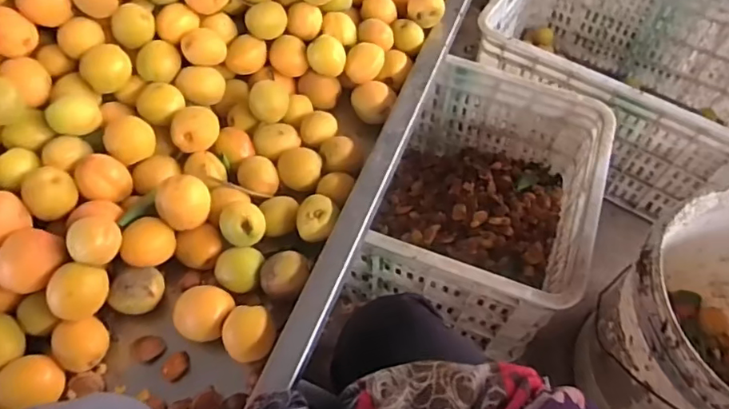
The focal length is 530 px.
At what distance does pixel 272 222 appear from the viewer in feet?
1.687

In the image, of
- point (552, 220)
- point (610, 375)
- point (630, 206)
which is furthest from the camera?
point (630, 206)

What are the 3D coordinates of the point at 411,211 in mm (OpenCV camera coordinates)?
(87, 12, 965)

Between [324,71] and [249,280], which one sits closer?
[249,280]

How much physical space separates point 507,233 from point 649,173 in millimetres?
328

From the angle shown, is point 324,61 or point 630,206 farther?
point 630,206

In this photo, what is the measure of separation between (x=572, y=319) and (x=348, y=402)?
26.26 inches

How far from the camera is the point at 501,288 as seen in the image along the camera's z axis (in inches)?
25.93

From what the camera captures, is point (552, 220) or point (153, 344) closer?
point (153, 344)

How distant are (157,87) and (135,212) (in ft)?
0.446

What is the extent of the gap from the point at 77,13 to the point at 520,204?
0.687 metres

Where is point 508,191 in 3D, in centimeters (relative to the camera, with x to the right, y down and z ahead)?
(25.5, -2.4, 91.9)

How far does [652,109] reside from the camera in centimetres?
82.9

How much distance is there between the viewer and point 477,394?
354 mm

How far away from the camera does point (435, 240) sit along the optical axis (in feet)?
2.961

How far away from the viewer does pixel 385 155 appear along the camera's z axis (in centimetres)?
52.6

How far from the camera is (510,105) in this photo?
2.898ft

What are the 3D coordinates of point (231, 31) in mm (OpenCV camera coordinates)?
(-145, -191, 586)

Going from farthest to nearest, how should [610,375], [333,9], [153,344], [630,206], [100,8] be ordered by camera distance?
1. [630,206]
2. [610,375]
3. [333,9]
4. [100,8]
5. [153,344]

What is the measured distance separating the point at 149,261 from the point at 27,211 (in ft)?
0.385

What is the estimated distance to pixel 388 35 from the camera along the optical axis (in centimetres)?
60.3

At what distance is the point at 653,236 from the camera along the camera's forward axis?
0.632 meters

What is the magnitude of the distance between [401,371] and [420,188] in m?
0.632
